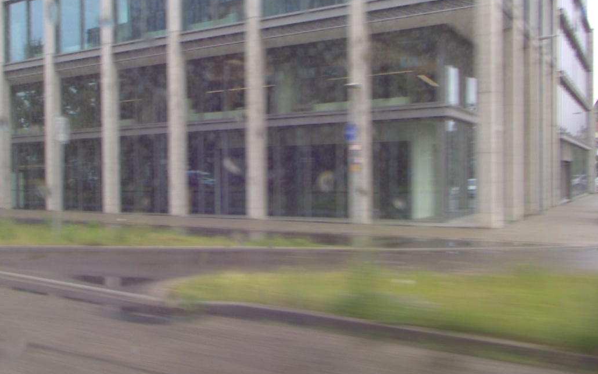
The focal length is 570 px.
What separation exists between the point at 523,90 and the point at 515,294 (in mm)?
20506

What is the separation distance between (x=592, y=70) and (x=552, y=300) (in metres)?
58.4

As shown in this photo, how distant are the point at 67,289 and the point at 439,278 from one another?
18.2ft

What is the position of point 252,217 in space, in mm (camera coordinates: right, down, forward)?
(-1844, 1130, 22040)

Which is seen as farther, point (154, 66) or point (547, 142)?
point (547, 142)

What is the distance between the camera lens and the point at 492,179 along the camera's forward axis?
1869cm

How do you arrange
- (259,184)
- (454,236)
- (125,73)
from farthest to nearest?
1. (125,73)
2. (259,184)
3. (454,236)

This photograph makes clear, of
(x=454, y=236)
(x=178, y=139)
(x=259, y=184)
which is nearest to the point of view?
(x=454, y=236)

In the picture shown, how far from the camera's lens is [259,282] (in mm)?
7574

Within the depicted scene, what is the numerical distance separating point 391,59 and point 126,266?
16.0 metres

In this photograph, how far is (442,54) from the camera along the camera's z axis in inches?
836

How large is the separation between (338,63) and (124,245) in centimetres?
1246

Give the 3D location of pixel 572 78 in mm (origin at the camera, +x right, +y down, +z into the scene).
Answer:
(18694, -7232, 42934)

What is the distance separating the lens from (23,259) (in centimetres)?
1111

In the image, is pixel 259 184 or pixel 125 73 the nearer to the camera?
pixel 259 184

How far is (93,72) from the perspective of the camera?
89.1ft

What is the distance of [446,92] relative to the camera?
69.8ft

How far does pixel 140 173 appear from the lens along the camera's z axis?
26613 millimetres

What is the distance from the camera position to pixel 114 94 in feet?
81.9

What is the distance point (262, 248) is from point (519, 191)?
1246 centimetres

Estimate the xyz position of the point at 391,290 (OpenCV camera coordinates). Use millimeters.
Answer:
(1145, 1267, 7532)

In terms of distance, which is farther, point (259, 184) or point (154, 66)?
point (154, 66)

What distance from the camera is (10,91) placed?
28084 millimetres
